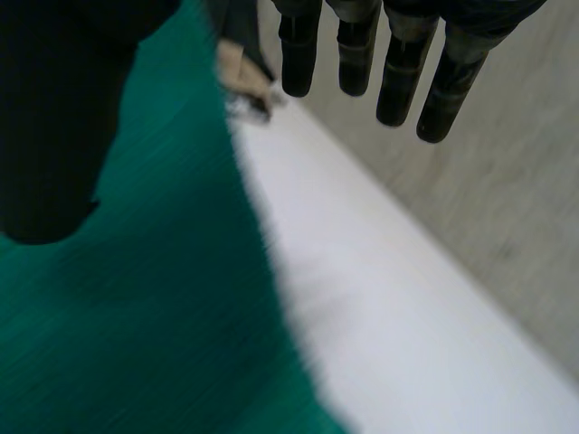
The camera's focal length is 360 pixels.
**Question:** What's the range from the camera to point (285,207)?
**Answer:** 421 mm

**Question:** Which one's further back, point (406,240) or point (311,253)?
**Answer:** Point (406,240)

**Question:** From the camera, how far is point (537,154)?
**Answer:** 529 mm

